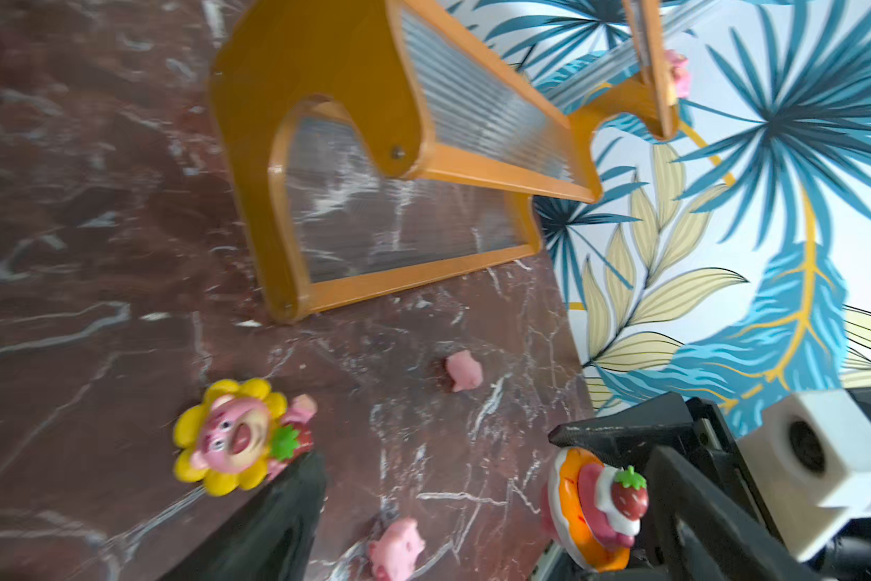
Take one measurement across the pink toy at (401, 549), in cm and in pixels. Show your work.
True size ≈ 4.1 cm
Opposite edges: (370, 555), (424, 545)
Size in the image = sqrt((424 - 370)^2 + (555 - 545)^2) = 55 px
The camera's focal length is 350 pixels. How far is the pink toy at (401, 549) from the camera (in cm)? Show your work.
Distance from the camera = focal length * true size / size in the image = 350 * 4.1 / 55 = 26.1 cm
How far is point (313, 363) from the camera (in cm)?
27.7
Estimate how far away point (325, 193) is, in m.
0.335
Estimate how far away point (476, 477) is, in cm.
38.8
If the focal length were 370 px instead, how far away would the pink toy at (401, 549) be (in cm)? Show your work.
Distance from the camera = focal length * true size / size in the image = 370 * 4.1 / 55 = 27.6 cm
